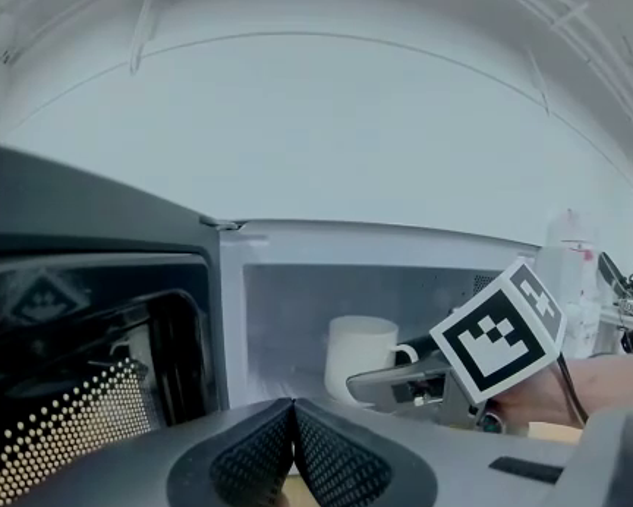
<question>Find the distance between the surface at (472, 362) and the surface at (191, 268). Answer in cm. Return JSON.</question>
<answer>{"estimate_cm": 17.6}</answer>
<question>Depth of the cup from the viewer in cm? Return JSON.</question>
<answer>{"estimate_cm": 21.8}</answer>
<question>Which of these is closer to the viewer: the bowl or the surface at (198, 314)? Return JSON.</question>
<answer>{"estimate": null}</answer>
